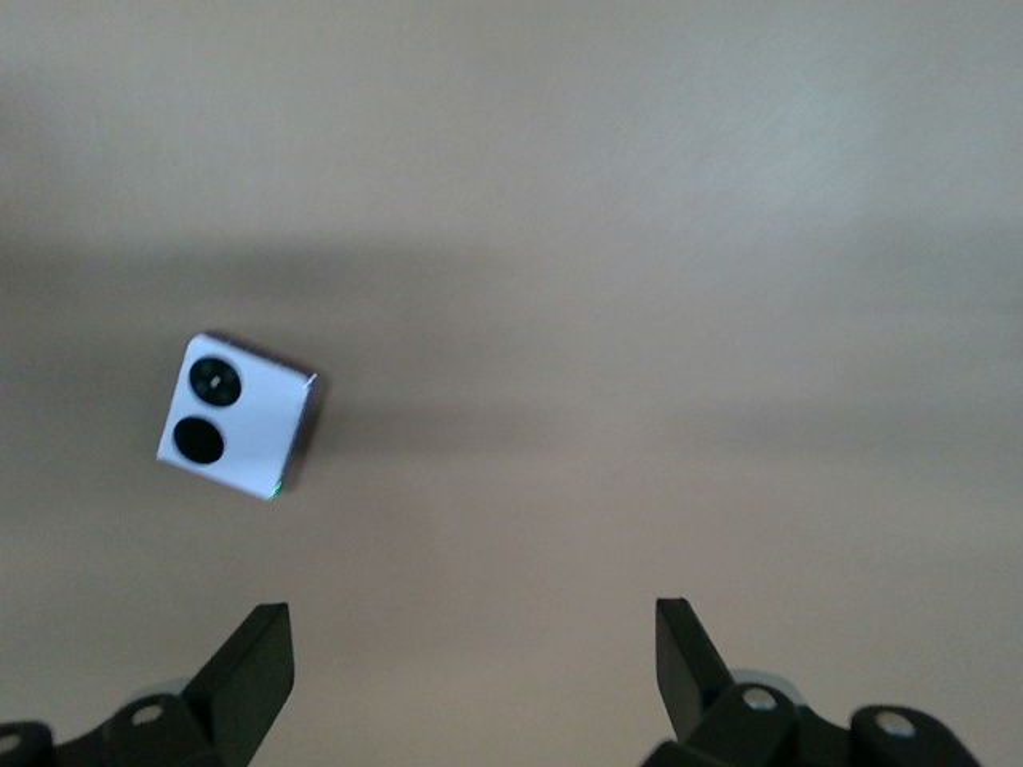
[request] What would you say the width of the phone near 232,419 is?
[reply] Maybe 75 mm.
